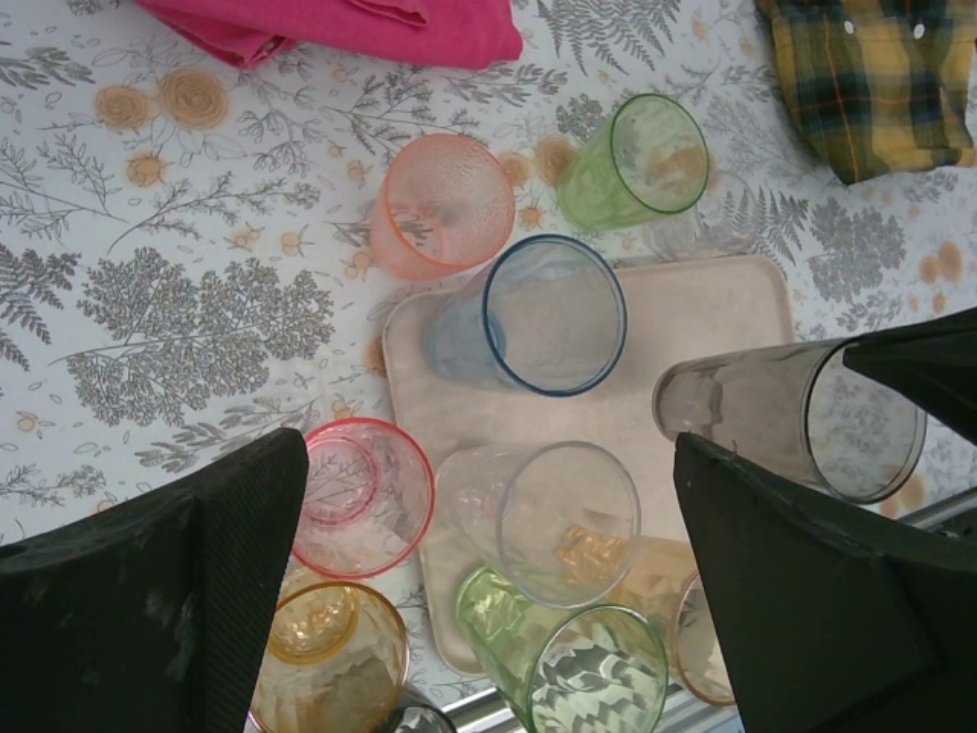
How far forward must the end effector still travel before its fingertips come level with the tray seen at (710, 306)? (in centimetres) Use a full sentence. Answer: In the gripper's forward direction, the gap from the tips to the tray seen at (710, 306) measures 29.9 centimetres.
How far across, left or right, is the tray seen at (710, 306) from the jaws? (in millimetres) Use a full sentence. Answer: Measured left/right from the fingertips, the tray seen at (710, 306) sits 195 millimetres to the right.
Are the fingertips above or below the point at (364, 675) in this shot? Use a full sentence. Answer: The fingertips appear above the point at (364, 675) in the shot.
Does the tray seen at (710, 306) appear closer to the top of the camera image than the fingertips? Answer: Yes.
